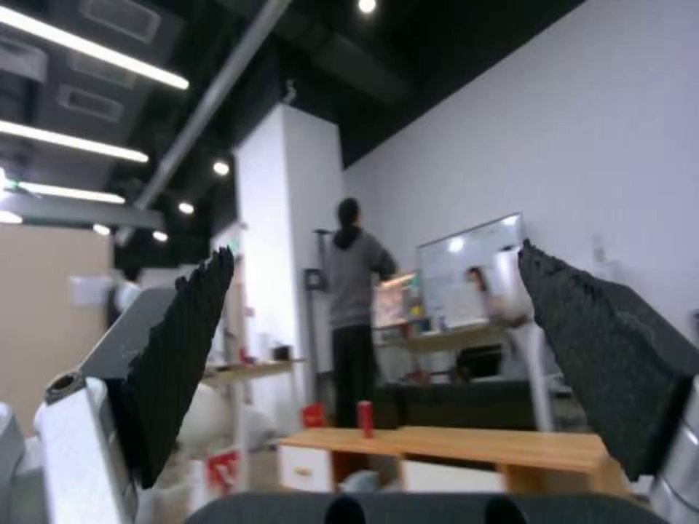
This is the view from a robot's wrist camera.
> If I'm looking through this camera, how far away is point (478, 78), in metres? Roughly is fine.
4.51 metres.
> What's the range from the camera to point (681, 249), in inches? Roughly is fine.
122 inches.
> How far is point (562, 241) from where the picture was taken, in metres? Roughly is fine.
3.77 metres.
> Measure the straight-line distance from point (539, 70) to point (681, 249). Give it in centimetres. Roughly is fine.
193 centimetres.
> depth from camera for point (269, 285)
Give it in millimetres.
4443 millimetres.
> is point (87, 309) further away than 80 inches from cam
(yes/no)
Yes.
